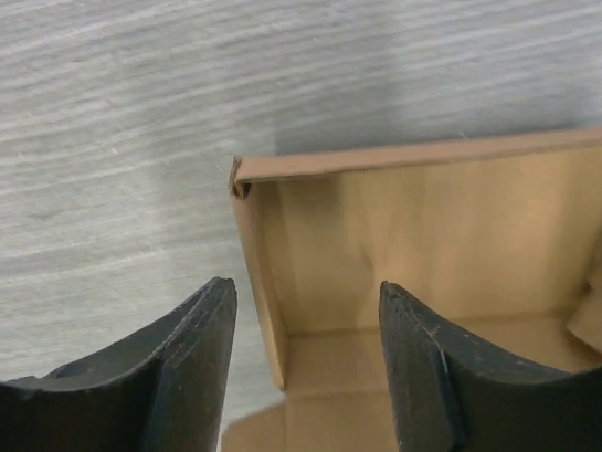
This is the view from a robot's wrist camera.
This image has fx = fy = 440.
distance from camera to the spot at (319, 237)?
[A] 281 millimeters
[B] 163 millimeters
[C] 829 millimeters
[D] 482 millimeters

[B] 163 millimeters

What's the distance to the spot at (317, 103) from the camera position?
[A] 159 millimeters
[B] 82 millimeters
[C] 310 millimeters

[A] 159 millimeters

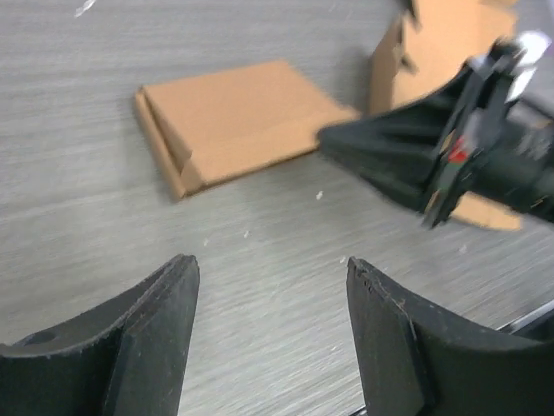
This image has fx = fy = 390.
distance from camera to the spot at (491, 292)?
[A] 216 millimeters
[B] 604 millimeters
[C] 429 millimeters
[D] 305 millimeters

[C] 429 millimeters

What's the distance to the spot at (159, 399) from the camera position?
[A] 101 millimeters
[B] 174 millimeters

[A] 101 millimeters

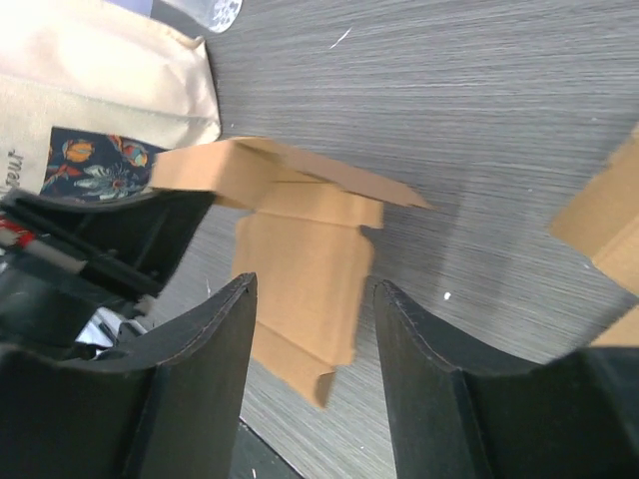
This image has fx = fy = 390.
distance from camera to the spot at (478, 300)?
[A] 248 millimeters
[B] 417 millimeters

[A] 248 millimeters

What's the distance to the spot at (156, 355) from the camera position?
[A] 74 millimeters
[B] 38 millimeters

[A] 74 millimeters

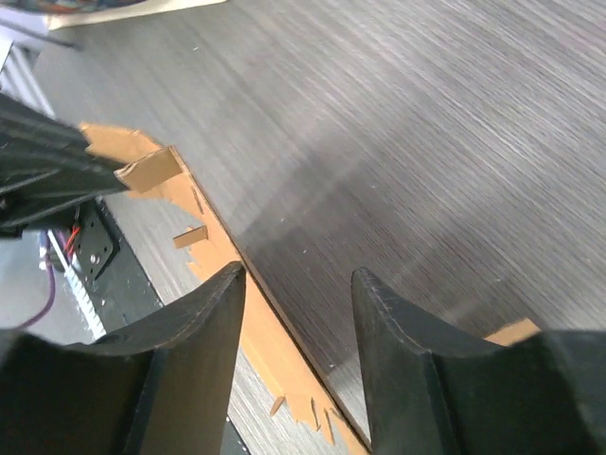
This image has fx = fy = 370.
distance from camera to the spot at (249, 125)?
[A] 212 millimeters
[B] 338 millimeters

[B] 338 millimeters

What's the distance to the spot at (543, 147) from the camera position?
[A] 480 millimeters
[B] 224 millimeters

[B] 224 millimeters

